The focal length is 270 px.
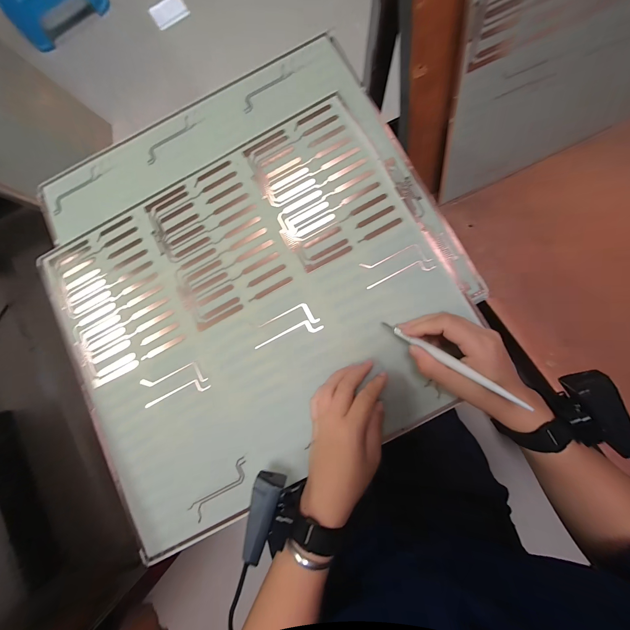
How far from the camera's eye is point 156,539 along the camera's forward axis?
1.039ft

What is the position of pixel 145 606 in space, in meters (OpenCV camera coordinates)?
(-0.494, 0.848, 0.777)

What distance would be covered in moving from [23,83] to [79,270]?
84.6 centimetres

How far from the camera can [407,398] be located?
1.023 feet

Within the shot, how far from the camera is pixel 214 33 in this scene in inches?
65.06

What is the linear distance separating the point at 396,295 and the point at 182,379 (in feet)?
0.950

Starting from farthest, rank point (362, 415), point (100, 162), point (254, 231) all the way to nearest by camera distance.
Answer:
1. point (100, 162)
2. point (254, 231)
3. point (362, 415)

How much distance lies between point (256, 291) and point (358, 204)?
17.5 centimetres

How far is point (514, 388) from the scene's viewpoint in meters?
0.255

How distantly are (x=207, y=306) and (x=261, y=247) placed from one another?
0.104 metres

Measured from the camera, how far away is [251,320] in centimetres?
34.5

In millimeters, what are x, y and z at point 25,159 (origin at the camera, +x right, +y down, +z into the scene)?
(-793, -426, 730)

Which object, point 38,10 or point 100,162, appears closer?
point 100,162

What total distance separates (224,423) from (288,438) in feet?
0.275

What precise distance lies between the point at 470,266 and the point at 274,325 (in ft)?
0.835

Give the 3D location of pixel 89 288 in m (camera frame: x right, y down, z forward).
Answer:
(-0.307, -0.036, 0.363)

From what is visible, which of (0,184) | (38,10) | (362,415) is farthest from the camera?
(38,10)

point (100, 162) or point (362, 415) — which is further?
point (100, 162)

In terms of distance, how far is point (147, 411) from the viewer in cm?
34.0

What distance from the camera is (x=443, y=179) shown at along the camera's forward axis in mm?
503

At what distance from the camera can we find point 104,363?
1.143 ft

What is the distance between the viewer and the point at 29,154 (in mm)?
743

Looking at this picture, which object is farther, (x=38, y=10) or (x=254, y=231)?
(x=38, y=10)
